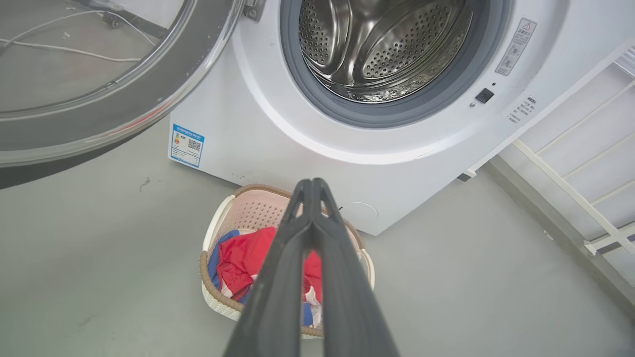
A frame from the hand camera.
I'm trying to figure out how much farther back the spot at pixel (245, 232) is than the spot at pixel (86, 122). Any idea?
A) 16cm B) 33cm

B) 33cm

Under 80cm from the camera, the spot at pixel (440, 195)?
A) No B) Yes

A) No

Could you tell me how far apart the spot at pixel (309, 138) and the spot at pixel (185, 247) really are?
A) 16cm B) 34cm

B) 34cm

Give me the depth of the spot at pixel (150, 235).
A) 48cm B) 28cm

A) 48cm

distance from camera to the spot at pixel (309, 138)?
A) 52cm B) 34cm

A) 52cm

